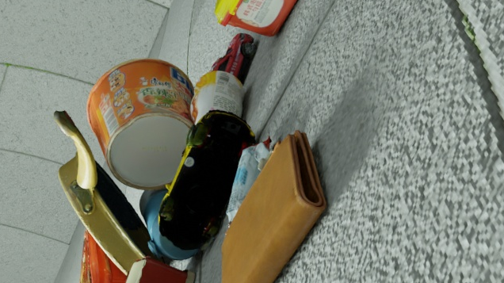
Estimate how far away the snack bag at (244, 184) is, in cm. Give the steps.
Edge pixels: (270, 138), (226, 215)
Physical size across the line of sight ~ 8.4 cm
Apparent size = sqrt((270 - 226)**2 + (215 - 138)**2) = 89 px
Focal length ~ 730 px
Distance = focal length * physical size / apparent size = 730 * 8.4 / 89 = 68.9 cm
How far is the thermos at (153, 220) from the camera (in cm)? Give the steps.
Edge pixels: (144, 191), (183, 260)
Physical size across the line of sight ~ 9.9 cm
Apparent size = sqrt((183 - 144)**2 + (260 - 191)**2) = 79 px
Distance = focal length * physical size / apparent size = 730 * 9.9 / 79 = 91.5 cm
